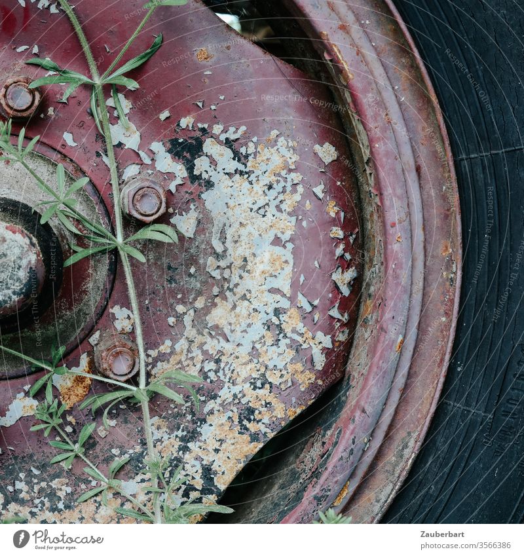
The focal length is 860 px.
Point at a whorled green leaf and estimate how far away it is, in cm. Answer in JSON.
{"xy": [193, 511], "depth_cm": 57.5}
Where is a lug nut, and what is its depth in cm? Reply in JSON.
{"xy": [116, 357], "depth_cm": 60.3}
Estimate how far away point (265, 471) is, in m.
0.68
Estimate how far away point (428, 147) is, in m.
0.59
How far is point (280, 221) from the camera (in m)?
0.62
